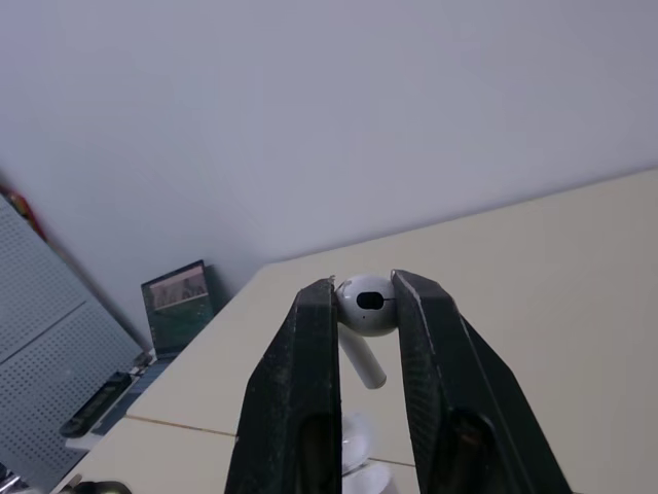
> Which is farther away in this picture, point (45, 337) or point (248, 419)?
point (45, 337)
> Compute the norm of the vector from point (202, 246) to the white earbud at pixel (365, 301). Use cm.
approx. 89.5 cm
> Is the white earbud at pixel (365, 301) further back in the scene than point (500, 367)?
yes
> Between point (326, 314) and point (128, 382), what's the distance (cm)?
approx. 122.6 cm
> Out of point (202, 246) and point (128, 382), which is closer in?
point (202, 246)
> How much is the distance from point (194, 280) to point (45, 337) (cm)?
approx. 62.7 cm
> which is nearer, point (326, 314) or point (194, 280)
point (326, 314)
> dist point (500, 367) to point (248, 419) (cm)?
approx. 4.2 cm
